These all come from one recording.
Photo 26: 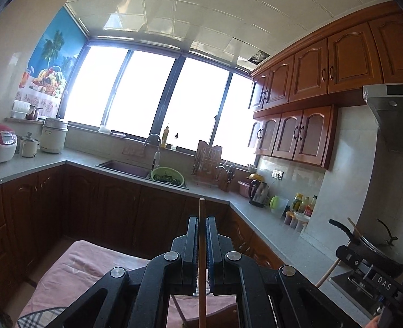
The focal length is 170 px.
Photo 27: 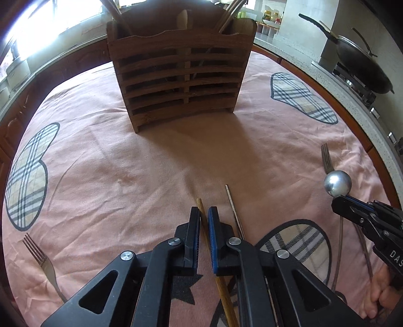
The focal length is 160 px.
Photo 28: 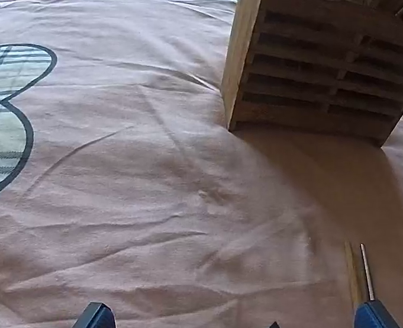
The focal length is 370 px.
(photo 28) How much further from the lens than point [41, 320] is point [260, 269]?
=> My estimate is 0.04 m.
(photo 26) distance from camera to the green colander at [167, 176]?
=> 1.61 m, roughly.
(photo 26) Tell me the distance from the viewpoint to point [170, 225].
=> Somewhere near 1.34 m.
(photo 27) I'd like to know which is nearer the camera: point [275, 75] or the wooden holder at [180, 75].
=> The wooden holder at [180, 75], I think.
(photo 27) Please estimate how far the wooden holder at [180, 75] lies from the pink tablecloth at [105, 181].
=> Around 0.13 m.
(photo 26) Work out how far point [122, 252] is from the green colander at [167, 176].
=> Around 0.83 m.
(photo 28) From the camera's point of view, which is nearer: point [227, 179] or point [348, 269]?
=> Closer: point [348, 269]
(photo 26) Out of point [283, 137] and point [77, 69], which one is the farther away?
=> point [77, 69]
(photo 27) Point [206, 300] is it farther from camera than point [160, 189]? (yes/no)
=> No.
